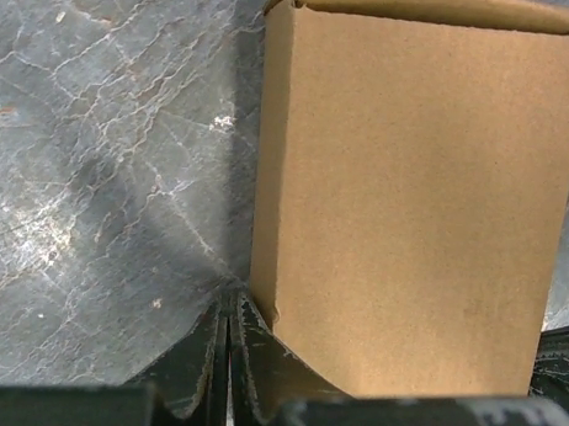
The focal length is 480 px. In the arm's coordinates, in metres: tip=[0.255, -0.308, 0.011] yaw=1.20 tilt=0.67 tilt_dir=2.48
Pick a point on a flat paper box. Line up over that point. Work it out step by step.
Flat paper box: pixel (414, 192)
Going straight down, the gripper lands at: (226, 301)
Gap right in the image ≈ 0.043 m
Gap up in the image ≈ 0.037 m
Image right, in the arm's axes = (cos(yaw), sin(yaw)) = (cos(1.20), sin(1.20)) = (0.362, 0.932)
Image up, in the arm's axes = (-sin(yaw), cos(yaw)) = (-0.932, 0.362)
Move = gap right × image right + gap up × image up = 0.043 × (0.362, 0.932) + 0.037 × (-0.932, 0.362) = (-0.019, 0.053) m
New position = tip + move = (0.255, -0.308) + (-0.019, 0.053) = (0.236, -0.255) m
Length of the move = √((-0.019)² + 0.053²) = 0.056 m
Lined up before the move (within 0.02 m)? 0.056 ≥ 0.02, so no
